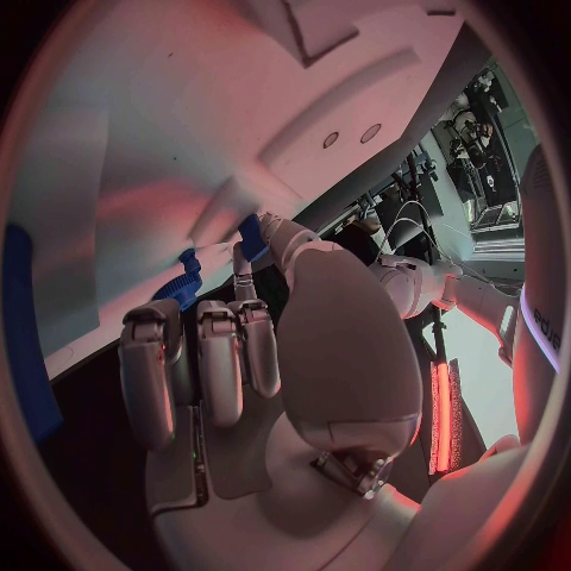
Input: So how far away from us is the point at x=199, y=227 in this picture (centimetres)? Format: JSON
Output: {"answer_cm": 10}
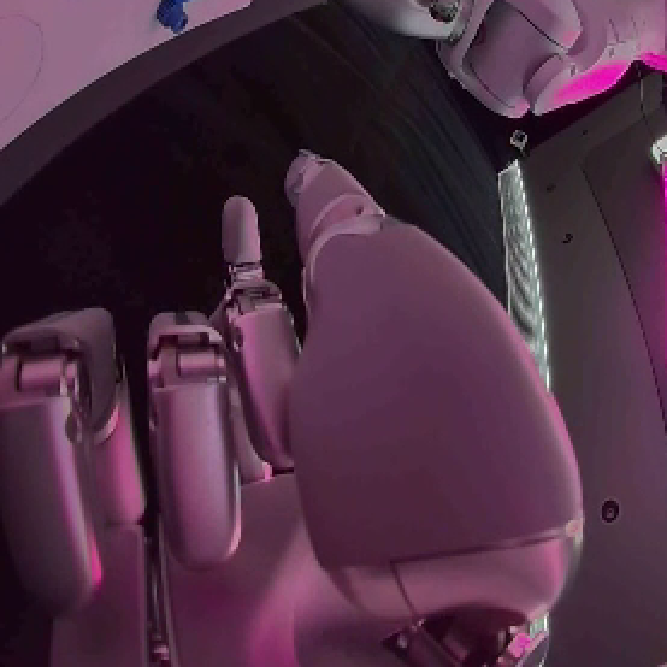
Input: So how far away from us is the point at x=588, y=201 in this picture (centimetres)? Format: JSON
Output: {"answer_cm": 162}
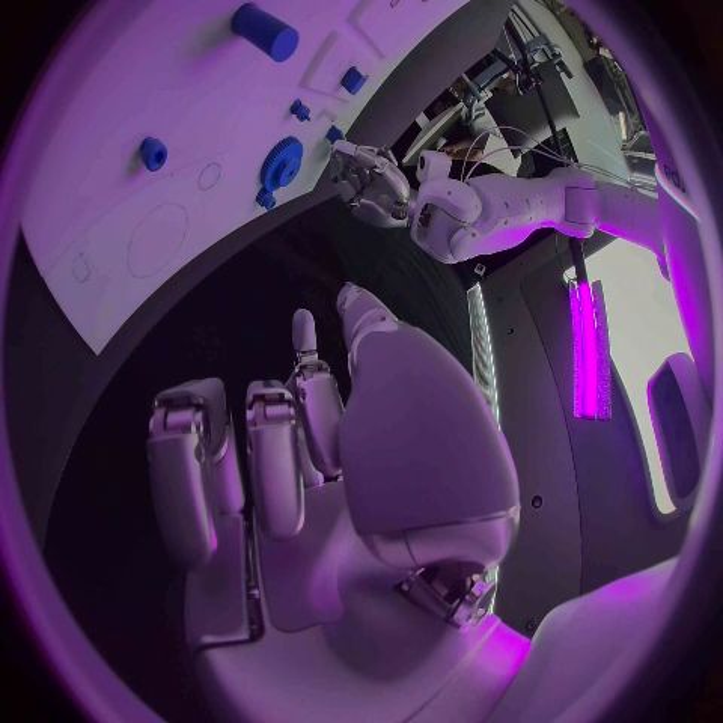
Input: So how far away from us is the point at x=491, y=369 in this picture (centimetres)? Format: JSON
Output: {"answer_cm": 160}
